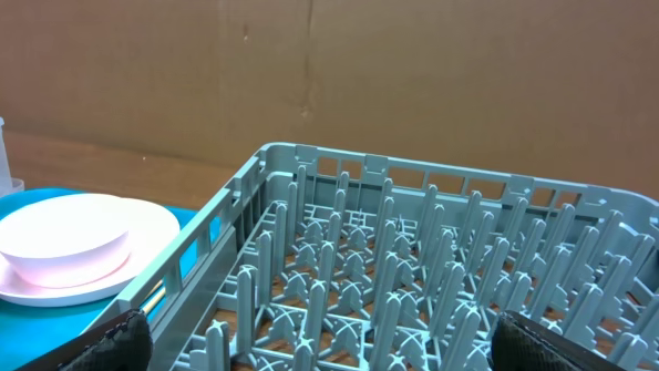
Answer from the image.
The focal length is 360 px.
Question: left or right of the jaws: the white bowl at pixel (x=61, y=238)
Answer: Left.

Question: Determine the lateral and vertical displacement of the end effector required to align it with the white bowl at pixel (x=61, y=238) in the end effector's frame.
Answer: Move the gripper 0.24 meters left and 0.10 meters down.

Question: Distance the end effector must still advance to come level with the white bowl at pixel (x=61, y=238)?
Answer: That'd be 0.21 meters.

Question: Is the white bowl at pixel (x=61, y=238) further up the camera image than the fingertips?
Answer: Yes.

